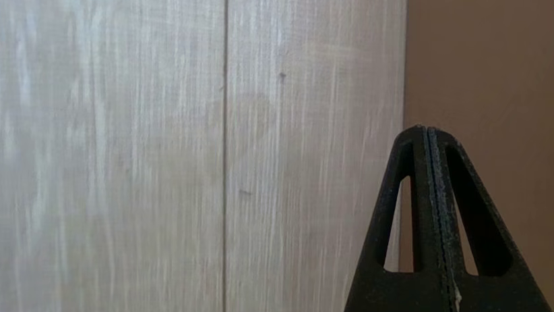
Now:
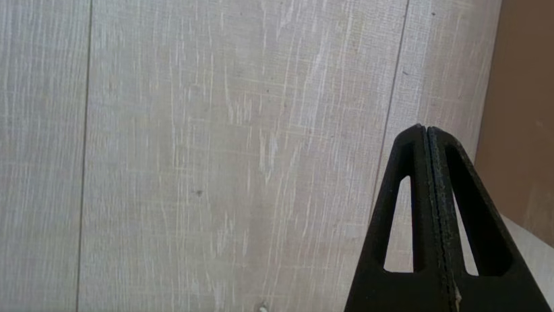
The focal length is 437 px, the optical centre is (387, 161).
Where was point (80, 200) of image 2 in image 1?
out of view
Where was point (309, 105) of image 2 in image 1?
[37, 304]
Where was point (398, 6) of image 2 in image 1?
[205, 71]
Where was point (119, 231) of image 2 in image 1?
out of view
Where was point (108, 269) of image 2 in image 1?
out of view
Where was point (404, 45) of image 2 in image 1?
[231, 143]
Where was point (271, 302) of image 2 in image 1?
out of view
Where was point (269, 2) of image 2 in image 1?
out of view
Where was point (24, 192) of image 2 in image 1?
out of view
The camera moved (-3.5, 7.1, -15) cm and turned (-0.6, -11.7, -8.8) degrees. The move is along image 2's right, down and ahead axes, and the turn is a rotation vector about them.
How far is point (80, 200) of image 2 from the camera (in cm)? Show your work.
In image 1: out of view, so can't triangulate
Depth by eye ≈ 29.2 cm
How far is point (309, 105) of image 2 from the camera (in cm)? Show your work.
In image 1: (37, 304)
Lens distortion: too large to triangulate
Depth by eye ≈ 31.7 cm
